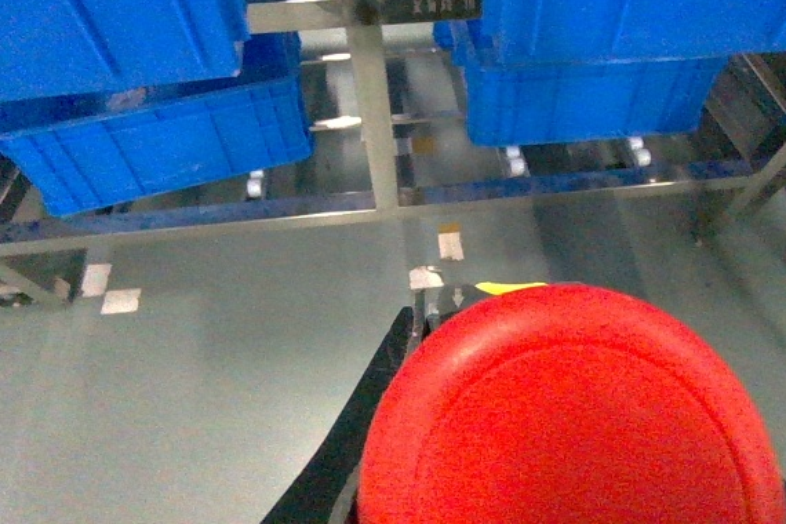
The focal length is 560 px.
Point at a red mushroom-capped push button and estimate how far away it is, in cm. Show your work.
Position in the image: (572, 415)
Edge pixels: (379, 404), (753, 404)
Apparent size = 753 - 379 = 374 px
Physical size ~ 4.3 cm
Distance from the camera = focal length * physical size / apparent size = 560 * 4.3 / 374 = 6.4 cm
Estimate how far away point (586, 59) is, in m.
0.452
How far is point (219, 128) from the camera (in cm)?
84.7
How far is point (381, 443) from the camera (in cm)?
6.2
